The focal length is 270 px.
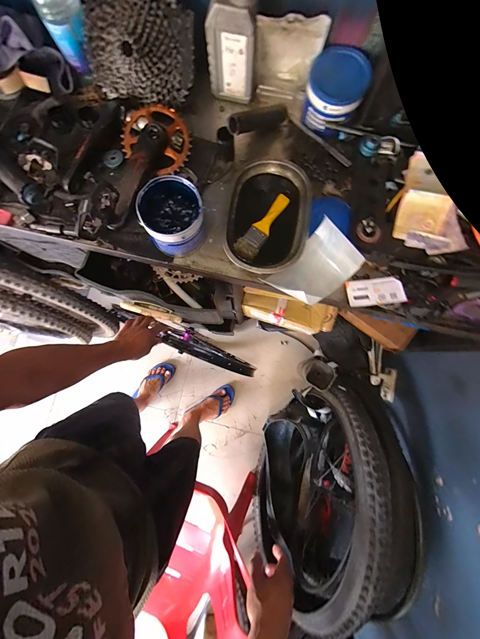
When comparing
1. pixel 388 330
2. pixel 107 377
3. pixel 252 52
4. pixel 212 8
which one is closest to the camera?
pixel 212 8

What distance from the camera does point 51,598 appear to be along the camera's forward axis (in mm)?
221

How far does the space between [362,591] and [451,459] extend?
374 mm

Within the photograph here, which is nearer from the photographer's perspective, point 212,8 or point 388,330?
point 212,8

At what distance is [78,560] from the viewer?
0.863 ft

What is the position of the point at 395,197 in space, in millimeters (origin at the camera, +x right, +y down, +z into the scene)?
(268, -211, 461)

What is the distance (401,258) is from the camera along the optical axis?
1.429 ft

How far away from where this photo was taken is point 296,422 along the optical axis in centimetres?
104.8

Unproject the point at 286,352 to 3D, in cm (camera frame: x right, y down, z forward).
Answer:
(22.5, 16.0, 129.1)

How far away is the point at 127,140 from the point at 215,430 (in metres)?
1.143

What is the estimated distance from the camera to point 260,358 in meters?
1.305

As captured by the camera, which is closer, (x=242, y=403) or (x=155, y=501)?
(x=155, y=501)

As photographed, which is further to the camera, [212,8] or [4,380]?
[212,8]

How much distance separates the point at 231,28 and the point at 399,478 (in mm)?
1120

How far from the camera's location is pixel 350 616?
2.058 ft

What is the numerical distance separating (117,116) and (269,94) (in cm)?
29.8

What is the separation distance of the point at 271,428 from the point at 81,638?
3.432ft

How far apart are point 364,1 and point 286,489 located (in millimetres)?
1419

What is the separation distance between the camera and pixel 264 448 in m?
1.216

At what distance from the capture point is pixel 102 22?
444mm

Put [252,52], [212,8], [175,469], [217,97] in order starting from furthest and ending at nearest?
[175,469] > [217,97] > [252,52] > [212,8]

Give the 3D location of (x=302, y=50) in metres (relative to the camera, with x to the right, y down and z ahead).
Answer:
(0.106, -0.458, 0.454)

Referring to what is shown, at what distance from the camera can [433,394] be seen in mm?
780
